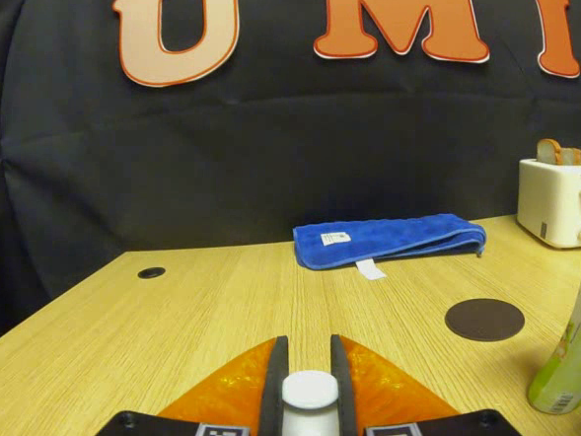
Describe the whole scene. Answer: A light wood-grain table stands in front of a black cloth backdrop with large orange letters on it. A folded blue towel lies near the back, with a white toaster holding bread to its right and part of a green object at the right edge. In the foreground, a gripper with orange fingers has a white rounded object between its jaws.
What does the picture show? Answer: A gripper with orange fingers holds a white object over a light wood-grain table with a folded blue towel, a white toaster and a green item at the right edge.
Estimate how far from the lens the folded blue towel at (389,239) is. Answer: 55.3 centimetres
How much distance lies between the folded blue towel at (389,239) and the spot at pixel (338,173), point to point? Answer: 17.6 centimetres
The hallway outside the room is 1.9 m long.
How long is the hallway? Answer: 1.9 m
